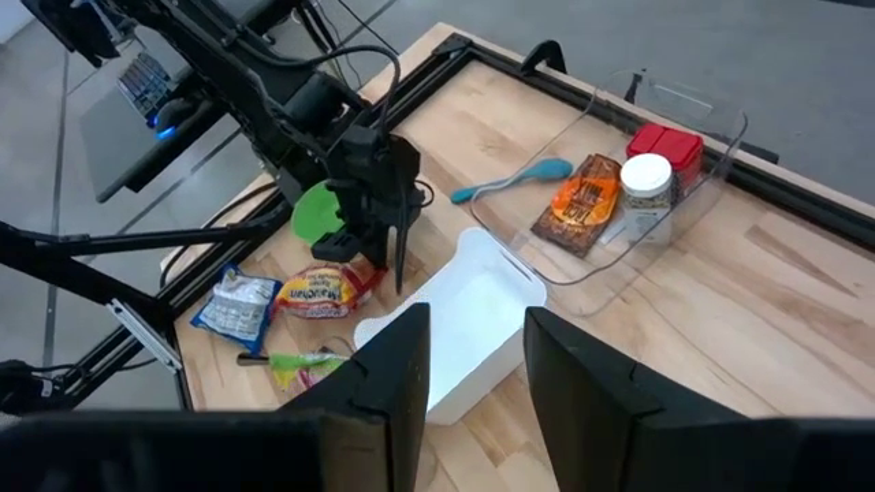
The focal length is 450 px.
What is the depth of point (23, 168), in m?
3.63
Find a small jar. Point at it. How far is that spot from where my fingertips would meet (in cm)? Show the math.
Where the fingertips would meet: at (480, 323), depth ≈ 10.9 cm
Small jar: at (645, 172), depth ≈ 42.4 cm
Forward = object depth − fingertip depth = 42.4 − 10.9 = 31.5 cm
Right of the fingertips ≈ 18.9 cm
Down from the fingertips ≈ -9.0 cm
Distance = √(forward² + right² + down²) = √(31.5² + 18.9² + (-9.0)²) = 37.8 cm
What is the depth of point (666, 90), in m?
0.49
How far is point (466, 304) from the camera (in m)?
0.55
